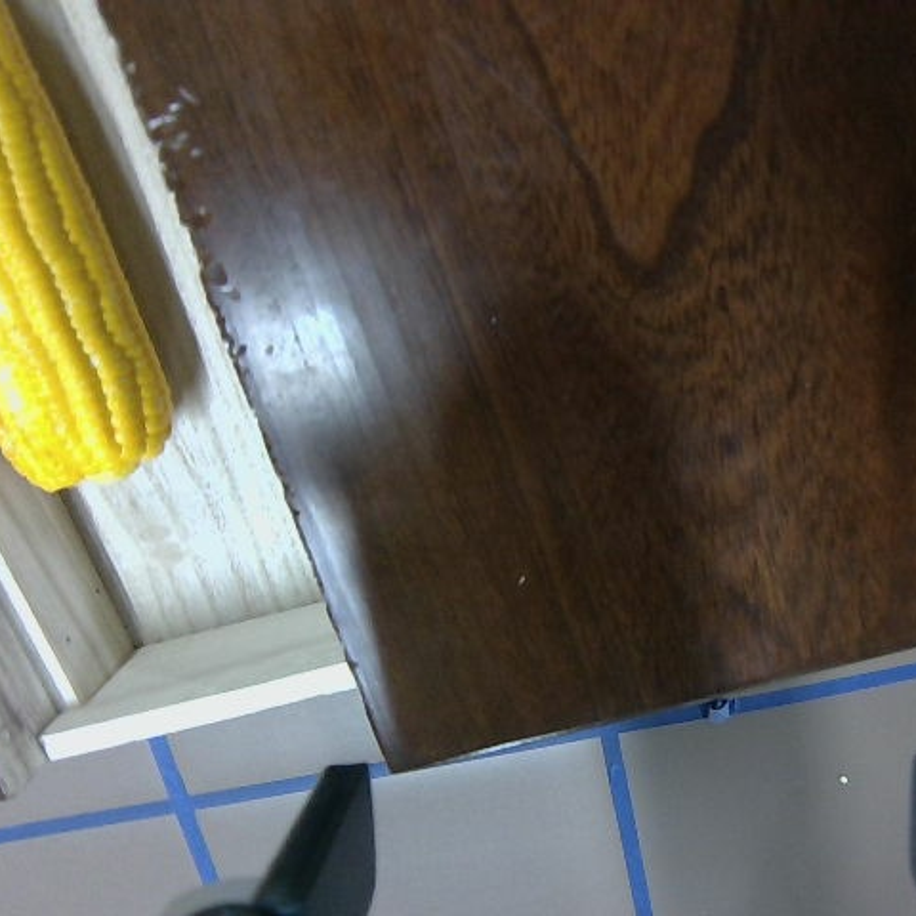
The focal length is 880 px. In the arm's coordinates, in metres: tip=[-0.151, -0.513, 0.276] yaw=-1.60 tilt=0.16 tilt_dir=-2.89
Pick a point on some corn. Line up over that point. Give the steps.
Corn: pixel (50, 342)
Going straight down, the gripper lands at: (601, 602)
Gap right in the picture ≈ -0.152 m
Gap up in the picture ≈ 0.068 m
Picture right, in the arm's axes = (cos(yaw), sin(yaw)) = (cos(-1.60), sin(-1.60)) = (-0.029, -1.000)
Picture up, in the arm's axes = (-sin(yaw), cos(yaw)) = (1.000, -0.029)
Move = gap right * picture right + gap up * picture up = -0.152 * (-0.029, -1.000) + 0.068 * (1.000, -0.029) = (0.072, 0.150) m
New position = tip + move = (-0.151, -0.513) + (0.072, 0.150) = (-0.079, -0.363) m
Length of the move = sqrt(0.072^2 + 0.150^2) = 0.166 m
Already lined up (within 0.02 m)? 0.166 >= 0.02, so no
